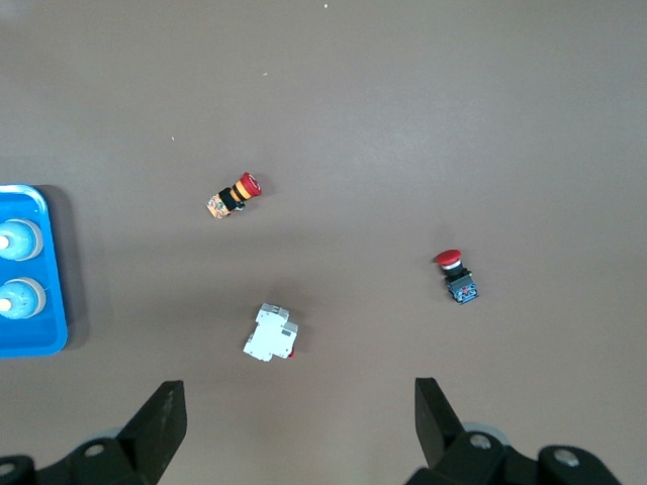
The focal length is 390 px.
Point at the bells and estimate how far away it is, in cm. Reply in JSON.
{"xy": [16, 239], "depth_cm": 56.5}
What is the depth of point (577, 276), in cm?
60.6
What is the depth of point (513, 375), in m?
0.632
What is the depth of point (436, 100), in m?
0.569
